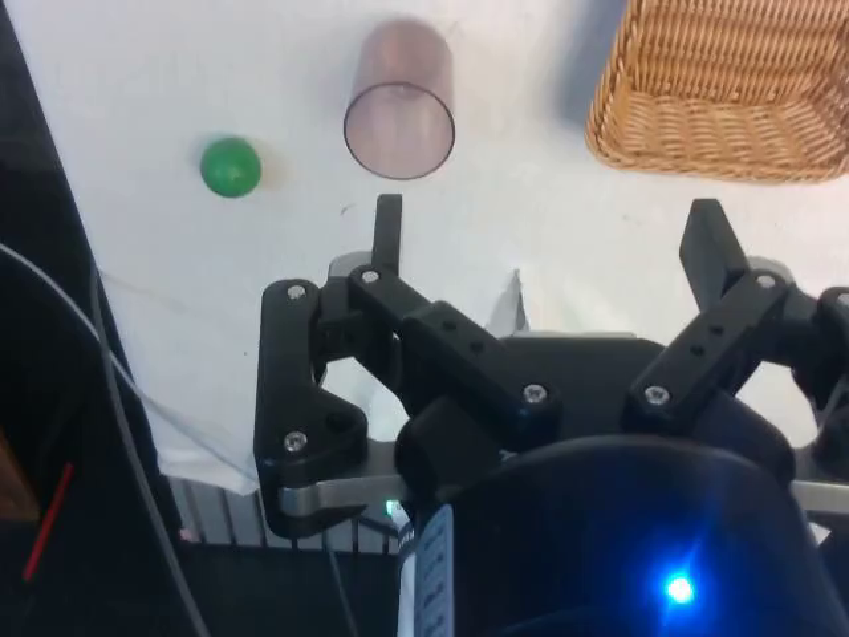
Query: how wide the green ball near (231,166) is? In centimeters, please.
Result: 4.4 centimeters
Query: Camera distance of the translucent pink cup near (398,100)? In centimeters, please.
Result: 47.9 centimeters
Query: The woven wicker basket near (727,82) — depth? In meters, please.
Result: 0.554 meters
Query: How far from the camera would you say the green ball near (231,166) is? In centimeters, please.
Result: 59.7 centimeters
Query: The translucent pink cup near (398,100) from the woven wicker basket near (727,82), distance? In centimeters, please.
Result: 23.6 centimeters
